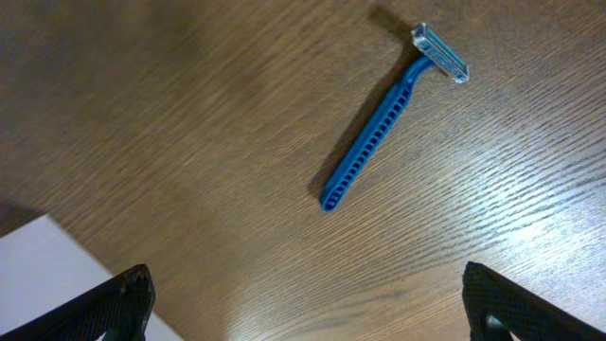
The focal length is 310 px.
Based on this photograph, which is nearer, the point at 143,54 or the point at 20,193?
the point at 143,54

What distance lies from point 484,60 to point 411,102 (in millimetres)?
45

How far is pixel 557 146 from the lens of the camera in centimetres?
18.3

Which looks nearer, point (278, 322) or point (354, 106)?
point (354, 106)

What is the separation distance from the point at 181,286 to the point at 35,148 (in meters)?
0.140

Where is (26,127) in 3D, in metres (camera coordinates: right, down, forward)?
(-0.181, -0.028, 0.202)

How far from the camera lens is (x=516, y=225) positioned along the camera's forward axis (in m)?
0.202

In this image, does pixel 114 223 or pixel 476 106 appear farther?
pixel 114 223

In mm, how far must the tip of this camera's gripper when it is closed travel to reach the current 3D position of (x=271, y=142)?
114

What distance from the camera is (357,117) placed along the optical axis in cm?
18.5

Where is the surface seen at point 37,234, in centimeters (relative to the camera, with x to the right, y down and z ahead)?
(-18.2, 4.5, 21.0)

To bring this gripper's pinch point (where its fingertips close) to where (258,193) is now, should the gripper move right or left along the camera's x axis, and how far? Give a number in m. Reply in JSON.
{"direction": "left", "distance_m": 0.027}

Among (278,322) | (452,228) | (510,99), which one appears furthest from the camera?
(278,322)

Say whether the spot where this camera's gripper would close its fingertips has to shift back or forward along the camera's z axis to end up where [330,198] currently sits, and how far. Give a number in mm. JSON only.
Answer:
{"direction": "forward", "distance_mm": 98}

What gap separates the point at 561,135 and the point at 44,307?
0.330 meters

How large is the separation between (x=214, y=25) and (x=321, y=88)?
71 millimetres

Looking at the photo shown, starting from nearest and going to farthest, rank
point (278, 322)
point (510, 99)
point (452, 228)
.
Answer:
1. point (510, 99)
2. point (452, 228)
3. point (278, 322)

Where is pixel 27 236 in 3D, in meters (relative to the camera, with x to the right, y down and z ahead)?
(-0.183, 0.045, 0.205)

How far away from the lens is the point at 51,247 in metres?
0.213

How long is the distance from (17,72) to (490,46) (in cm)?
28.2

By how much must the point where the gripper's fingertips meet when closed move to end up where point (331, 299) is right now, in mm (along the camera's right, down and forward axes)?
(24, 63, 136)

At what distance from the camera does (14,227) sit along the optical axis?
0.751 feet

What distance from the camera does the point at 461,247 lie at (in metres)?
0.210

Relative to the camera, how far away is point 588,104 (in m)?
0.174

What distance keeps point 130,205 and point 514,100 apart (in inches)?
10.08

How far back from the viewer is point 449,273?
0.217 meters

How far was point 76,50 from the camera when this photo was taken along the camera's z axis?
0.184 m
